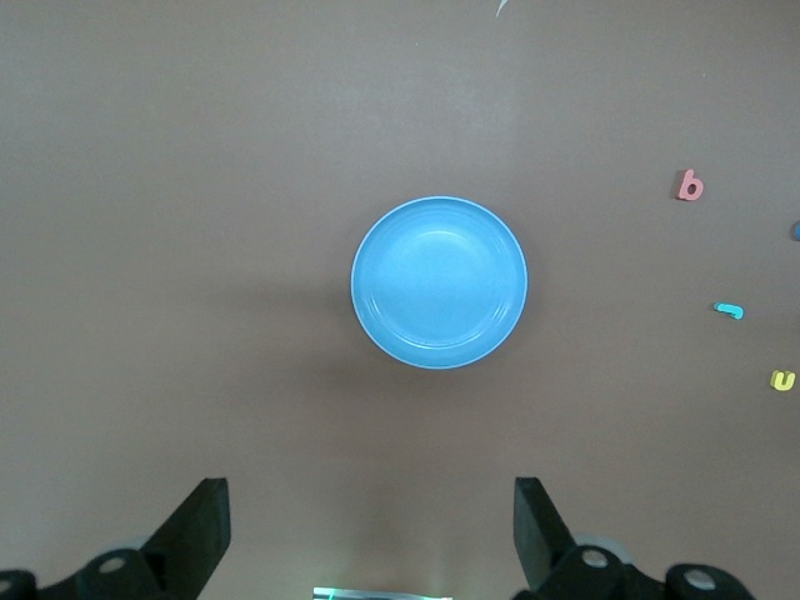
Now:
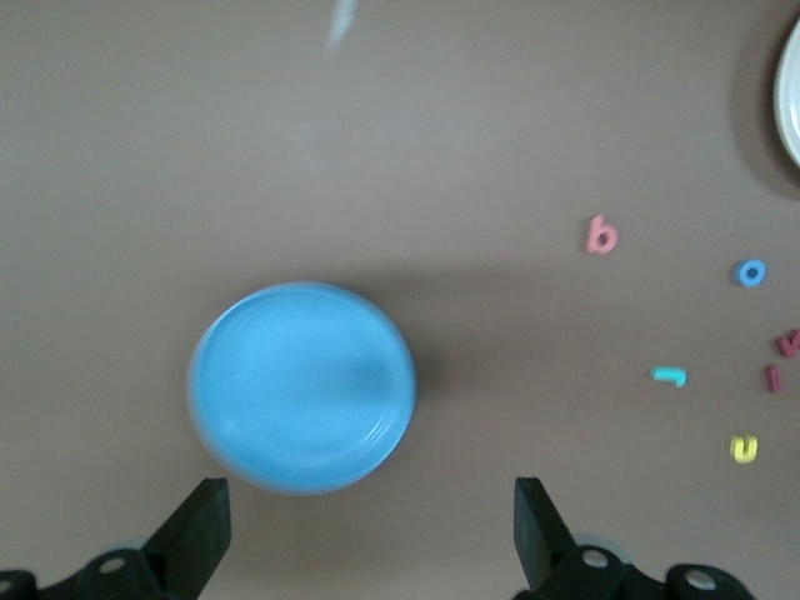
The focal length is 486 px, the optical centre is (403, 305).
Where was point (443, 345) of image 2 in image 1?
[549, 263]
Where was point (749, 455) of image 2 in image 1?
[786, 386]
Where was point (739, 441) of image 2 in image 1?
[779, 374]
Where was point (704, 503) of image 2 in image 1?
[743, 423]
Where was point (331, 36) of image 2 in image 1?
[500, 0]
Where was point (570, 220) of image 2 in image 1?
[667, 171]
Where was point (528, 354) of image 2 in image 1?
[616, 278]
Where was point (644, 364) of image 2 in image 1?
[709, 299]
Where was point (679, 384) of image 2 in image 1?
[737, 317]
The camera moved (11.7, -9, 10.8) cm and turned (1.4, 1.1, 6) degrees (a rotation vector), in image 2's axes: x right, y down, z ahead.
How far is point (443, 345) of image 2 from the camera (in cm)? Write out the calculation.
In image 1: (549, 263)
Lens distortion: small
Without the rotation = (549, 263) rotated by (-1.4, -1.1, -6) degrees = (534, 261)
Disparity in x = 534 - 443 = 91 px
Pixels from centre = 534 - 403 = 131 px
Depth = (focal length × move right - pixels from centre × move ahead) / disparity = (486 × 11.7 - 131 × 10.8) / 91 = (5686.2 - 1414.8) / 91 = 4271.4 / 91 = 46.9 cm
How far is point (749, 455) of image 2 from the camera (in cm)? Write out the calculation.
In image 1: (786, 386)
Lens distortion: small
Without the rotation = (786, 386) rotated by (-1.4, -1.1, -6) degrees = (779, 357)
Disparity in y = 357 - 455 = -98 px
Pixels from centre = 357 - 305 = 52 px
Depth = (focal length × move down - pixels from centre × move ahead) / disparity = (486 × (-9) - 52 × 10.8) / (-98) = (-4374 - 561.6) / (-98) = -4935.6 / (-98) = 50.4 cm
